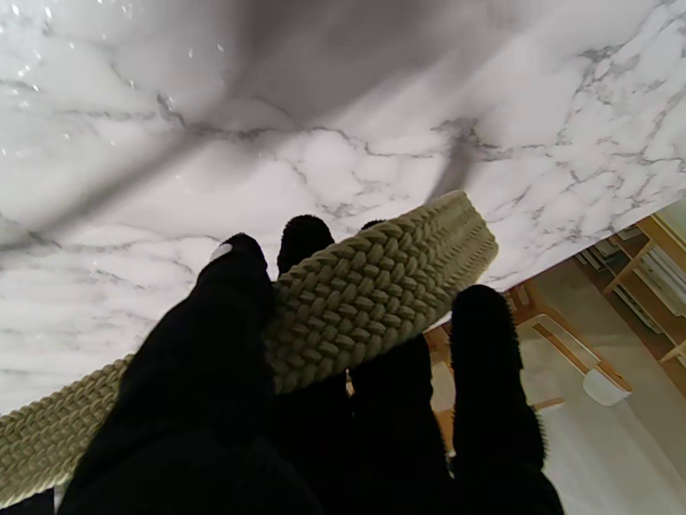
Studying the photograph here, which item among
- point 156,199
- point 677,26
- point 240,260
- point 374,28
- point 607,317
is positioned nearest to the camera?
point 240,260

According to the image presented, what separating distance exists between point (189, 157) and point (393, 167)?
0.312 feet

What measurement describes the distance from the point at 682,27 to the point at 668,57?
17 mm

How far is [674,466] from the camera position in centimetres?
49.1

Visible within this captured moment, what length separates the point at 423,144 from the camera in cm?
18.8

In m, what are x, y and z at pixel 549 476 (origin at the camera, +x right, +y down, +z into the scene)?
(0.272, 0.290, 0.520)

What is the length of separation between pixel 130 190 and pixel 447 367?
58.1cm

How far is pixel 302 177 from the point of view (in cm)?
17.6

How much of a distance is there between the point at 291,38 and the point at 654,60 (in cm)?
18.3

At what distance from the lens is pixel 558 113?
206 mm

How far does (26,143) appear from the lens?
0.116 meters

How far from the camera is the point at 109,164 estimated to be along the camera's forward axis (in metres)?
0.133

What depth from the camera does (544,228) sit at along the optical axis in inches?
12.84

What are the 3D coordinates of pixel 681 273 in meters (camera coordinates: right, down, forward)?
(0.488, 0.024, 0.591)

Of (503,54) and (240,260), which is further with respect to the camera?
(503,54)

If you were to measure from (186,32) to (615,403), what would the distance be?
25.77 inches

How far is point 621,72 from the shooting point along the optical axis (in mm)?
197

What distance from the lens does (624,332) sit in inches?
22.84

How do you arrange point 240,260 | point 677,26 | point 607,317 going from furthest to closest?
point 607,317, point 677,26, point 240,260

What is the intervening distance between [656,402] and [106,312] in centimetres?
65.4

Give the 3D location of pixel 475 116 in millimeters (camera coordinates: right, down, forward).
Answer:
(60, -64, 185)

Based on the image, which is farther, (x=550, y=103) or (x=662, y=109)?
(x=662, y=109)
